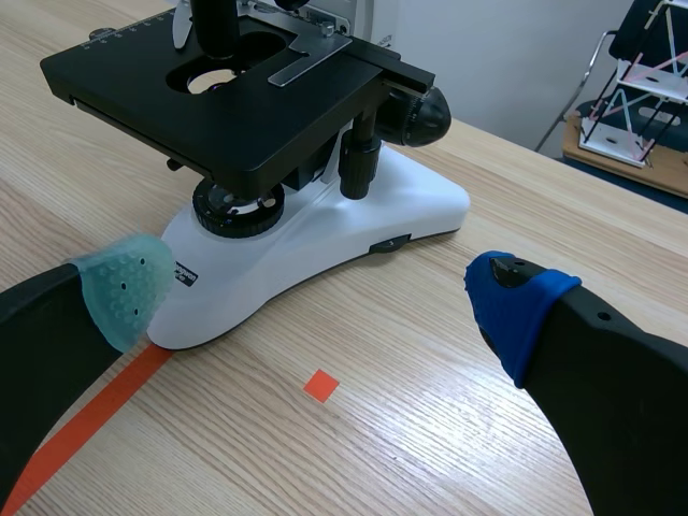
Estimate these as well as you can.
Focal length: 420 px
the spot at pixel (423, 62) or the stage at (230, 90) in front:
stage at (230, 90)
the spot at pixel (163, 402) → the stage at (230, 90) length (cm):
21.1
est. distance the spot at pixel (258, 345) to the spot at pixel (423, 62) (cm):
123.4
the spot at pixel (258, 345) depth estimate (cm):
32.1
range the spot at pixel (595, 124) to the spot at pixel (485, 105) (cm):
39.3
distance from camera to the spot at pixel (163, 402) (cm):
28.7
the spot at pixel (595, 124) distance from viewpoint (cm):
103.9
the spot at pixel (116, 95) depth from viewpoint (cm):
19.7
